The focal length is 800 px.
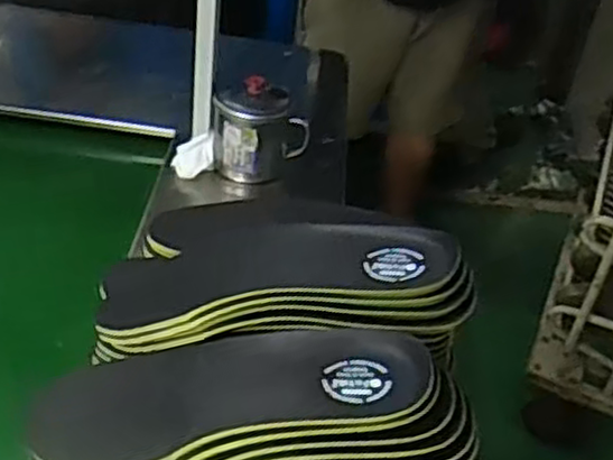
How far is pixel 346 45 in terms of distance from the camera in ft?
6.045

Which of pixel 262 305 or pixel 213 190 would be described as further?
pixel 213 190

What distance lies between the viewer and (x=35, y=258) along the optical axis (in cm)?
86.3

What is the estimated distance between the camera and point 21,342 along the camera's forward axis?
0.762 m

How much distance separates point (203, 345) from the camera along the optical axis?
559mm

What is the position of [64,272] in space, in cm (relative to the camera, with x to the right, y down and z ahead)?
(-25.7, 4.4, 84.4)

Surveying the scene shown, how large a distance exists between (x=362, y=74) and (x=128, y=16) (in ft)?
1.838

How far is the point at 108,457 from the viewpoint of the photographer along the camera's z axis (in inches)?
20.15

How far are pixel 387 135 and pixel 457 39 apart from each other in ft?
0.919

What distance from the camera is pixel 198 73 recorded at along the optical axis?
3.201 feet

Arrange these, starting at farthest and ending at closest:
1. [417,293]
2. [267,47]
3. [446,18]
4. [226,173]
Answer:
1. [446,18]
2. [267,47]
3. [226,173]
4. [417,293]

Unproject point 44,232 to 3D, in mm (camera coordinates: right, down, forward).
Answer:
(-299, 3, 908)

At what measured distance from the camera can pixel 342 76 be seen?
1.273 metres

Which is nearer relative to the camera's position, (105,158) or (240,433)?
(240,433)

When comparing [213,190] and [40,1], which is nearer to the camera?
[213,190]

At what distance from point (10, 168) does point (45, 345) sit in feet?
1.162

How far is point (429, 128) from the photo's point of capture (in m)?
1.885

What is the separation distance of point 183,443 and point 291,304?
0.127 metres

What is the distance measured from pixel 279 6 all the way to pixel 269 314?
65.93 inches

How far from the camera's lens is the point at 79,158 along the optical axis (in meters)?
1.073

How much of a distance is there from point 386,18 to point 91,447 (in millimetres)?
1445

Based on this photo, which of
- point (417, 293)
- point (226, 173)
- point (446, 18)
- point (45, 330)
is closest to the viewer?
point (417, 293)

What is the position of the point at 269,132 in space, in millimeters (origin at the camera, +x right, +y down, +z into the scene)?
(-46, -121, 996)
